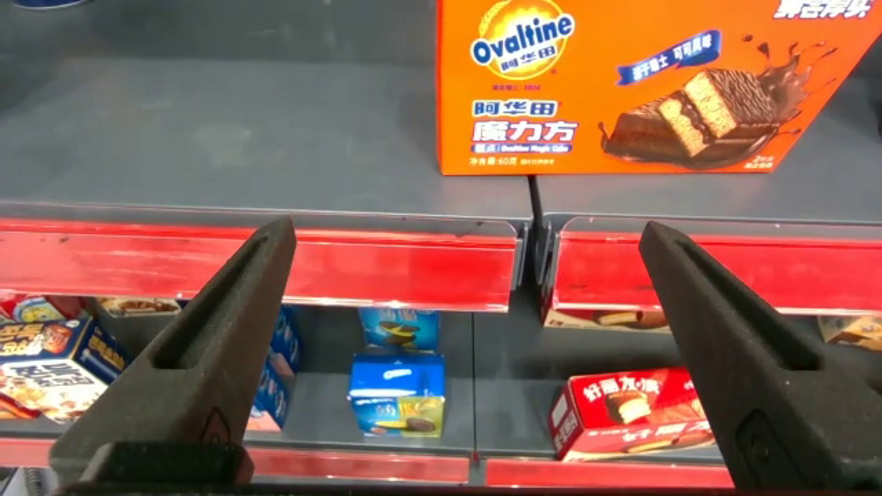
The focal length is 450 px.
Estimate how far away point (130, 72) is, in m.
0.291
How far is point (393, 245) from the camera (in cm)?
21.2
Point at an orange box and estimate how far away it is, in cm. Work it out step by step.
Position in the image: (649, 83)
Edge pixels: (437, 87), (838, 87)
Apparent span = 838 − 437 = 401 px
Physical span ≈ 17.3 cm
Distance from the camera = focal length × physical span ÷ apparent span = 450 × 17.3 ÷ 401 = 19.4 cm
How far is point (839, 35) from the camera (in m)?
0.174
